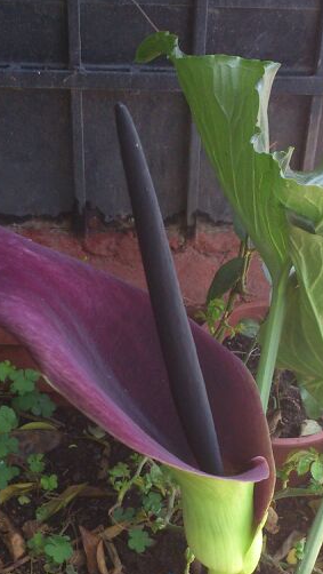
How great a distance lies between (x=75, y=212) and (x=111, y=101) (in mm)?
207

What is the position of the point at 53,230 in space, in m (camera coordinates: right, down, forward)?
(-0.20, -0.10, 1.64)

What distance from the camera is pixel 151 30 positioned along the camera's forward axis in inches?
58.3

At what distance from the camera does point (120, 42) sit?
1491mm

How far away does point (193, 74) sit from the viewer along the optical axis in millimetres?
700

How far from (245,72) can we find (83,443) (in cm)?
104

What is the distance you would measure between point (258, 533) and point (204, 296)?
1029 mm

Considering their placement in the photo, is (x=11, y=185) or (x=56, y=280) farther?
(x=11, y=185)

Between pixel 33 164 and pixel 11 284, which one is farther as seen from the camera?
pixel 33 164

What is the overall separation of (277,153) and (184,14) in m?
0.78

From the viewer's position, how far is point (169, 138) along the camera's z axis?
1564mm

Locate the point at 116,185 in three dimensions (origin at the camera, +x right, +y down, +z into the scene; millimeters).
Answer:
(-79, -178, 1601)

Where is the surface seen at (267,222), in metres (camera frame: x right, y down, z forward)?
(0.09, -0.05, 0.73)

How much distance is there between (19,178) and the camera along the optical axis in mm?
1594

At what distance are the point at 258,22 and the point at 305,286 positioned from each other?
0.88 m

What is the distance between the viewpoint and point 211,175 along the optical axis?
5.23ft

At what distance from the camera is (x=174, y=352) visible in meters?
0.63

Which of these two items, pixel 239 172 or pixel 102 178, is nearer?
pixel 239 172

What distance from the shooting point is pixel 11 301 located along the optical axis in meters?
0.60

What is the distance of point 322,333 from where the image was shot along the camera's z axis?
721 mm

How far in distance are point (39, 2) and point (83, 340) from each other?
0.93 m
